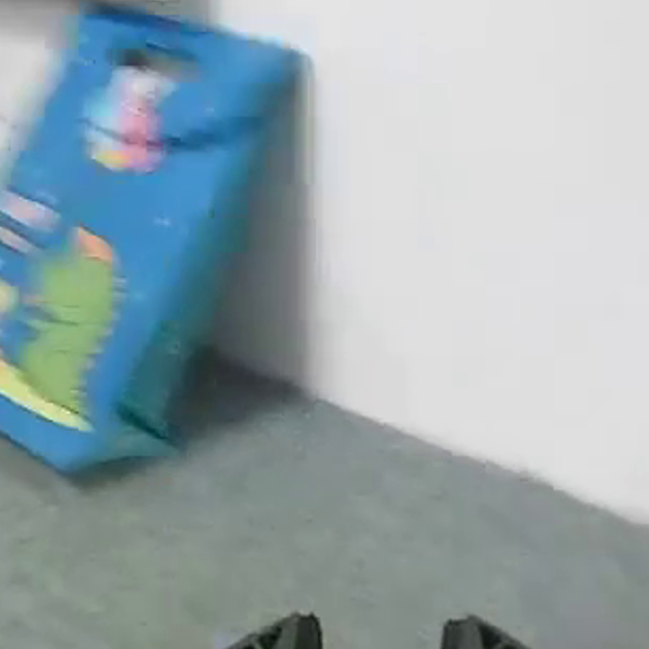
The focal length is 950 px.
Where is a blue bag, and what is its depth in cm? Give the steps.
Pixel: (98, 234)
Edges: (11, 440), (233, 31)
Apparent size = sqrt((233 - 11)**2 + (440 - 31)**2) = 465 px
True size ~ 26.0 cm
Distance = focal length * true size / apparent size = 950 * 26.0 / 465 = 53.1 cm
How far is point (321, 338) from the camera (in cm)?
60.0
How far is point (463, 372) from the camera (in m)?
0.54
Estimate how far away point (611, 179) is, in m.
0.44
